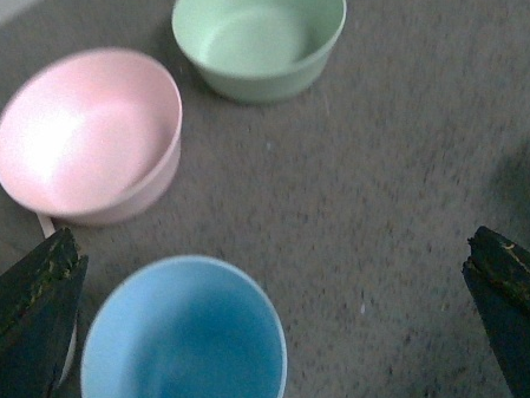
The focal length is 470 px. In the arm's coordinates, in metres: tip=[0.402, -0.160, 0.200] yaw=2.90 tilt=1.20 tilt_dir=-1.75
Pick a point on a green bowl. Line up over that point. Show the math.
Green bowl: pixel (259, 19)
Spot straight below the gripper: (283, 361)
Offset right in the image ≈ -0.001 m
Offset up in the image ≈ 0.260 m
Image right, in the arm's axes = (cos(yaw), sin(yaw)) = (cos(2.90), sin(2.90)) = (-0.971, 0.239)
Image up, in the arm's axes = (-sin(yaw), cos(yaw)) = (-0.239, -0.971)
Move = offset right × image right + offset up × image up = -0.001 × (-0.971, 0.239) + 0.260 × (-0.239, -0.971) = (-0.061, -0.253) m
New position = tip + move = (0.402, -0.160) + (-0.061, -0.253) = (0.341, -0.413) m
Length of the move = √((-0.061)² + (-0.253)²) = 0.260 m
Already lined up (within 0.02 m)? 0.260 ≥ 0.02, so no
